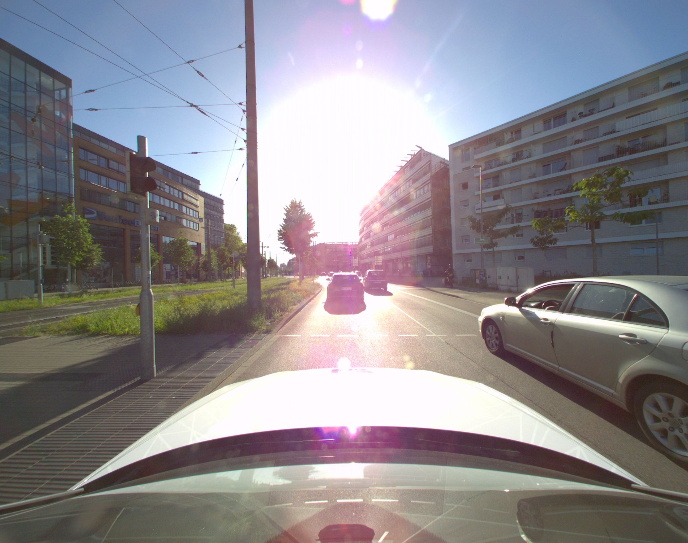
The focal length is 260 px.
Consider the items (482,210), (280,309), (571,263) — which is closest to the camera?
(280,309)

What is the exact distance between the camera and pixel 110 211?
4416 cm

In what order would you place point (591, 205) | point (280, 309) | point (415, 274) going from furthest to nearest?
point (415, 274) > point (591, 205) > point (280, 309)

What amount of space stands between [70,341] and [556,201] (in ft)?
142

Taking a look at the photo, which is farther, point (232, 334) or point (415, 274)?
point (415, 274)

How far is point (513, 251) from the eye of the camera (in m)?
36.1

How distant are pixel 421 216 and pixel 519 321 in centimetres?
4834

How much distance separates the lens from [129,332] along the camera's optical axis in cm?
653

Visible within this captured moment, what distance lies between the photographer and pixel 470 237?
1571 inches

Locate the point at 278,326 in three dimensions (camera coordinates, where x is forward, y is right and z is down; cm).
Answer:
(713, -196, 154)

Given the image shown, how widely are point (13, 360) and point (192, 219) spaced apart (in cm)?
7229

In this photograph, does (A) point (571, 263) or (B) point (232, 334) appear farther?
(A) point (571, 263)

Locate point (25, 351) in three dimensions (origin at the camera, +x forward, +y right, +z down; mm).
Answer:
(5274, -6631, 1644)

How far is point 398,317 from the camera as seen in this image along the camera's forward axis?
8579 millimetres

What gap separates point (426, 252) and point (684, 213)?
2932 cm

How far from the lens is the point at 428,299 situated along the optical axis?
13674mm

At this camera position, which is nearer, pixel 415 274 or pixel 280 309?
pixel 280 309

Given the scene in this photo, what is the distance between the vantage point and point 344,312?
9.69m

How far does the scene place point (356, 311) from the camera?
9.75 meters

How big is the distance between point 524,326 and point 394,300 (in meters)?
9.61

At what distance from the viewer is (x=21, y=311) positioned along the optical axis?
1289cm

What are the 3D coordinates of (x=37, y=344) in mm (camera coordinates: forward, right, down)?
(5841, -7068, 1665)

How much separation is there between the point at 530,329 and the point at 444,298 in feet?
34.9
